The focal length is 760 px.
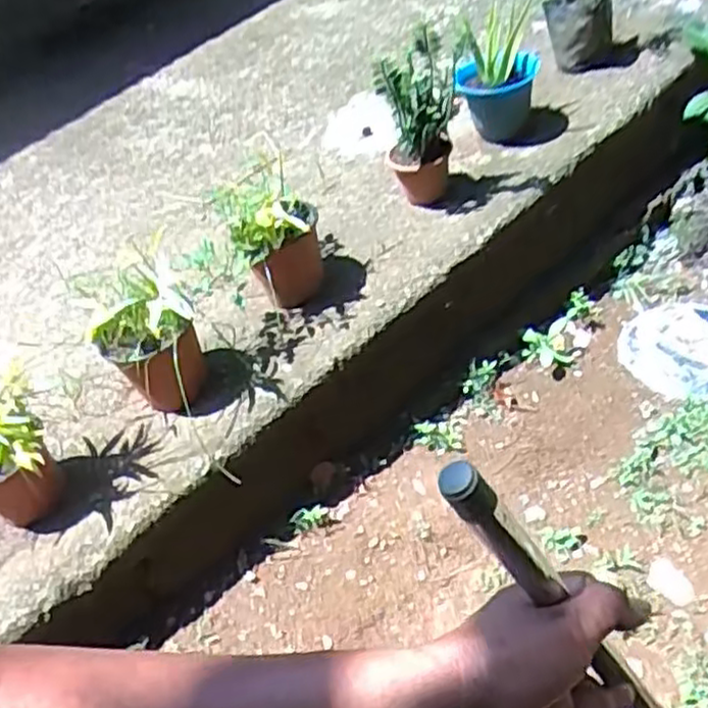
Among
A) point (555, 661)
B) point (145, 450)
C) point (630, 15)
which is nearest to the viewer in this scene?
point (555, 661)

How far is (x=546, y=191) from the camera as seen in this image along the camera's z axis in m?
1.717

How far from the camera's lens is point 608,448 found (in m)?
1.545

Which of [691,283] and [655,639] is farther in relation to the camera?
[691,283]

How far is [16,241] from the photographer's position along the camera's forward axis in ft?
7.734

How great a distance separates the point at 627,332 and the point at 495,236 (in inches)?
16.53

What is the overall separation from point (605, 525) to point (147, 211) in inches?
62.38

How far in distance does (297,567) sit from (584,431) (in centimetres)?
65.6

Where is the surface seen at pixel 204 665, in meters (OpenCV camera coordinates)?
(-0.062, 0.129, 0.313)

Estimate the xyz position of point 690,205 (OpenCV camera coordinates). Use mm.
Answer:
(883, -390, 1992)

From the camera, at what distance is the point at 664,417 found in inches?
61.80

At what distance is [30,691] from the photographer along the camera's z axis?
0.288 metres

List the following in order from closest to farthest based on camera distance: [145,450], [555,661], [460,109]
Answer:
1. [555,661]
2. [145,450]
3. [460,109]

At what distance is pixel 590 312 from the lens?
184.5 centimetres

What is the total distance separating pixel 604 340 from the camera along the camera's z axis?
177.8 centimetres

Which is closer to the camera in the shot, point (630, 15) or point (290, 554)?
point (290, 554)

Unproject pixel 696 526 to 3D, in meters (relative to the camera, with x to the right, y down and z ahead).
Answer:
(0.621, 0.314, 1.375)

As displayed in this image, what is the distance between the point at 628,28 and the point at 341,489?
160.2cm

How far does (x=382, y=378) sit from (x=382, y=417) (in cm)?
8.4

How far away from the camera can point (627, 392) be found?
1641 mm

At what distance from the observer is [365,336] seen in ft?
4.919

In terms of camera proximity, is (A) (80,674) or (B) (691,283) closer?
(A) (80,674)
